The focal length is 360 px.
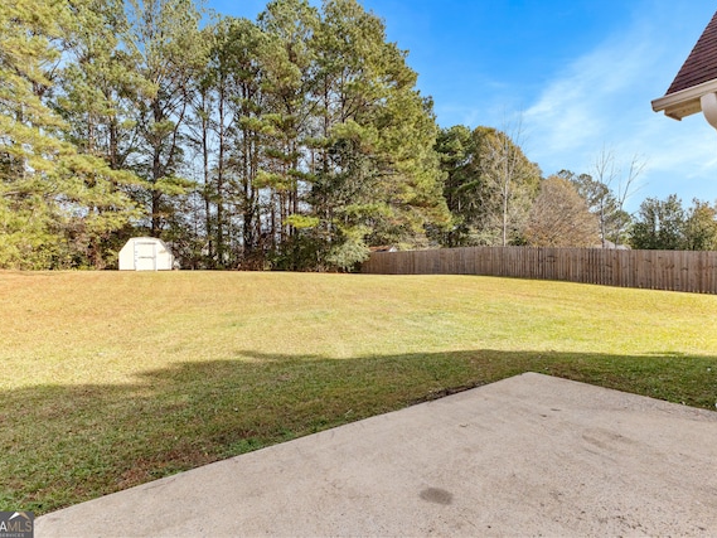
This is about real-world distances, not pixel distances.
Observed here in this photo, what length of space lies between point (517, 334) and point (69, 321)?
737 centimetres

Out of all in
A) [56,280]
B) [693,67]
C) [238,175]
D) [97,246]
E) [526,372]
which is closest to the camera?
[693,67]

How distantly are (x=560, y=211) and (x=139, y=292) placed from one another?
24074 mm

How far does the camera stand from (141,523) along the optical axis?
1380 millimetres

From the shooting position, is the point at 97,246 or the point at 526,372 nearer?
the point at 526,372

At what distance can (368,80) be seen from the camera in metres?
17.9

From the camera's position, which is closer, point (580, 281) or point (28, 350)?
point (28, 350)

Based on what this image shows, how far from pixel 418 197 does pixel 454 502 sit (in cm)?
1898

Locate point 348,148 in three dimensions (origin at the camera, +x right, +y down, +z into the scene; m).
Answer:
(-0.50, -5.99, 17.86)

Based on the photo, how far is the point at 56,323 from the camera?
6084 mm

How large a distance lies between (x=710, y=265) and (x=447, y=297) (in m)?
8.42

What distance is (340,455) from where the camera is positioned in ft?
6.14

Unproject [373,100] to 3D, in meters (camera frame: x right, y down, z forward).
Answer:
(0.78, -8.64, 18.46)

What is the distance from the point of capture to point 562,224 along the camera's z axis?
23.6 meters

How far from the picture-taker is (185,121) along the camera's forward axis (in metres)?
20.6

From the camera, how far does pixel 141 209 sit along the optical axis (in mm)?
15944

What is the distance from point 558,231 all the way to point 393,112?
13716 mm

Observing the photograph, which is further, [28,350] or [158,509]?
[28,350]

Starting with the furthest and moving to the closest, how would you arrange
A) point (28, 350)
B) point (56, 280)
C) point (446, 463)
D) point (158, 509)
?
point (56, 280)
point (28, 350)
point (446, 463)
point (158, 509)

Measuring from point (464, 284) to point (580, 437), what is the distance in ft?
33.8

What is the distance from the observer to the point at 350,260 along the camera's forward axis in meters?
18.5

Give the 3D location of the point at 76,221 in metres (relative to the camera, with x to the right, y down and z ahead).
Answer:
(-9.91, -1.69, 12.62)

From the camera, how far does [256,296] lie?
29.0 feet
